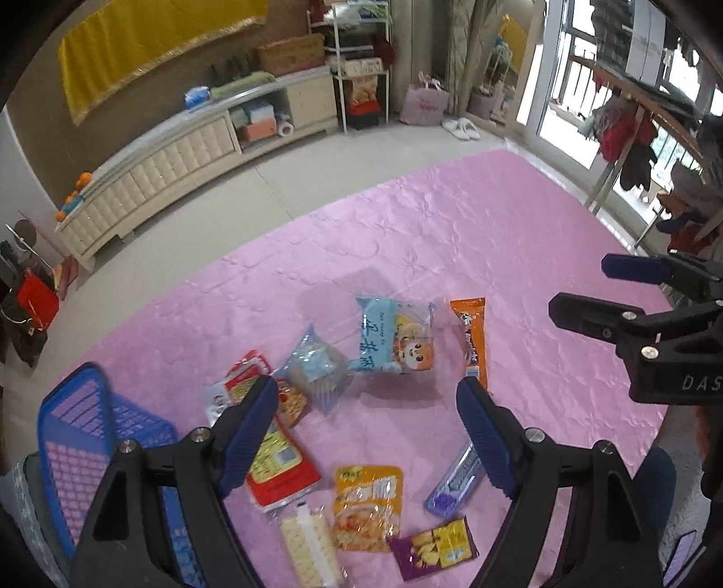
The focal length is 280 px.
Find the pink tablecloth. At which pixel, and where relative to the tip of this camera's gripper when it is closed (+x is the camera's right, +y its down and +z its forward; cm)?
(474,235), offset (14.7, -12.7, 21.6)

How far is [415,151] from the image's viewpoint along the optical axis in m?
1.235

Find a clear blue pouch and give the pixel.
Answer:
[315,369]

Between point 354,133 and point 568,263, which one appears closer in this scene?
point 568,263

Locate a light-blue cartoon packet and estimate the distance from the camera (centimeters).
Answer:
(396, 336), 24.2 centimeters

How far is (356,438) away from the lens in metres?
0.228

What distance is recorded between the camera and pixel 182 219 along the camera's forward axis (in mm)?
1062

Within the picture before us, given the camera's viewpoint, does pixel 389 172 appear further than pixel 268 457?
Yes

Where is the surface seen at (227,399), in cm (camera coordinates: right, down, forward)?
(-13.7, 9.5, 23.8)

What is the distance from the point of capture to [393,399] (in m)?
0.245

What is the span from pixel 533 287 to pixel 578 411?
162 mm

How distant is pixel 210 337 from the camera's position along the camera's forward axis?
0.284 m

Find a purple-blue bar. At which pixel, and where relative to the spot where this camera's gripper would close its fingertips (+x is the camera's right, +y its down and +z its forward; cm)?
(455, 483), offset (7.4, 11.3, 5.4)

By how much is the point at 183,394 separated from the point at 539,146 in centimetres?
196.9

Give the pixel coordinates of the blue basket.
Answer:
(77,457)

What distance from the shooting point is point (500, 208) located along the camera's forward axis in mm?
376

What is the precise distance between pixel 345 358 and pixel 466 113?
1.926 m

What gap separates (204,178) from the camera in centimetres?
112.3

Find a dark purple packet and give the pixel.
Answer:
(434, 547)

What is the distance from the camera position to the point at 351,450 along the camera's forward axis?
222 mm

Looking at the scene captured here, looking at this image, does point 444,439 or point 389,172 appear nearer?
point 444,439

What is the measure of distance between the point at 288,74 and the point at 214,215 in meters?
0.801

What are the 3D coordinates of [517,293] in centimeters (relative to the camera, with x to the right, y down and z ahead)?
(18.2, -1.2, 29.7)
